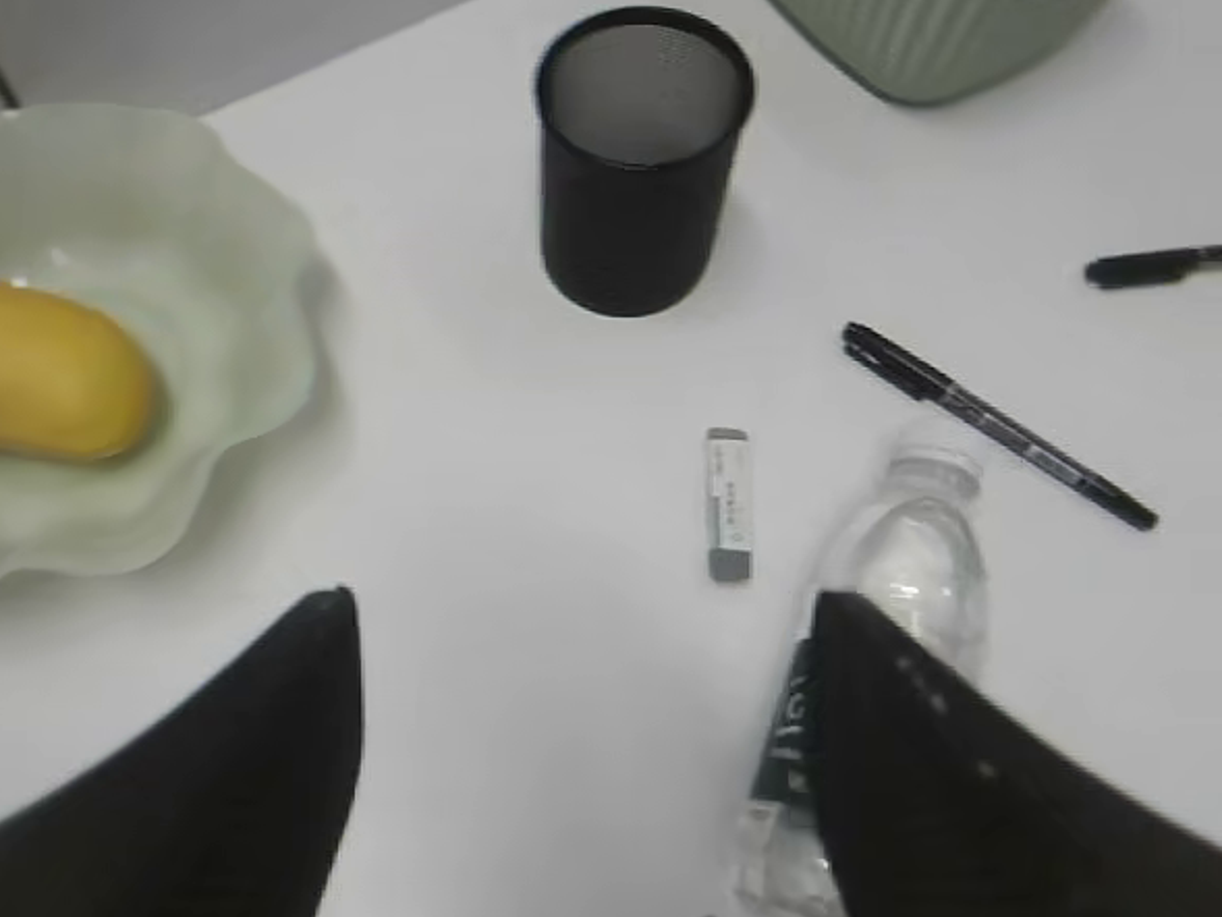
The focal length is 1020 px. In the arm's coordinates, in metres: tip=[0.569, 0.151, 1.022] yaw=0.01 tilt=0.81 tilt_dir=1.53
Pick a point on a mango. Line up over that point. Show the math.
Mango: at (7, 366)
Going straight down, the gripper lands at: (533, 814)
Gap right in the image ≈ -0.186 m
Gap up in the image ≈ 0.138 m
Image right, in the arm's axes = (cos(yaw), sin(yaw)) = (cos(0.01), sin(0.01)) = (1.000, 0.010)
Image up, in the arm's axes = (-sin(yaw), cos(yaw)) = (-0.010, 1.000)
Move = gap right * image right + gap up * image up = -0.186 * (1.000, 0.010) + 0.138 * (-0.010, 1.000) = (-0.187, 0.136) m
Goal = tip + move = (0.569, 0.151) + (-0.187, 0.136) = (0.382, 0.287) m
Length of the move = sqrt((-0.187)^2 + 0.136^2) = 0.231 m
Lined up to begin with (within 0.02 m)? 0.231 >= 0.02, so no
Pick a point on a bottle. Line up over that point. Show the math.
Bottle: at (905, 552)
Going straight down, the gripper lands at: (533, 814)
Gap right in the image ≈ 0.127 m
Gap up in the image ≈ 0.086 m
Image right, in the arm's axes = (cos(yaw), sin(yaw)) = (cos(0.01), sin(0.01)) = (1.000, 0.010)
Image up, in the arm's axes = (-sin(yaw), cos(yaw)) = (-0.010, 1.000)
Move = gap right * image right + gap up * image up = 0.127 * (1.000, 0.010) + 0.086 * (-0.010, 1.000) = (0.126, 0.087) m
Goal = tip + move = (0.569, 0.151) + (0.126, 0.087) = (0.695, 0.238) m
Length of the move = sqrt(0.126^2 + 0.087^2) = 0.153 m
Lined up to begin with (within 0.02 m)? 0.153 >= 0.02, so no
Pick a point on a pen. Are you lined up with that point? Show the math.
Pen: at (878, 353)
Going straight down, the gripper lands at: (533, 814)
Gap right in the image ≈ 0.132 m
Gap up in the image ≈ 0.171 m
Image right, in the arm's axes = (cos(yaw), sin(yaw)) = (cos(0.01), sin(0.01)) = (1.000, 0.010)
Image up, in the arm's axes = (-sin(yaw), cos(yaw)) = (-0.010, 1.000)
Move = gap right * image right + gap up * image up = 0.132 * (1.000, 0.010) + 0.171 * (-0.010, 1.000) = (0.130, 0.172) m
Goal = tip + move = (0.569, 0.151) + (0.130, 0.172) = (0.699, 0.323) m
Length of the move = sqrt(0.130^2 + 0.172^2) = 0.216 m
Lined up (within 0.02 m)? 0.216 >= 0.02, so no
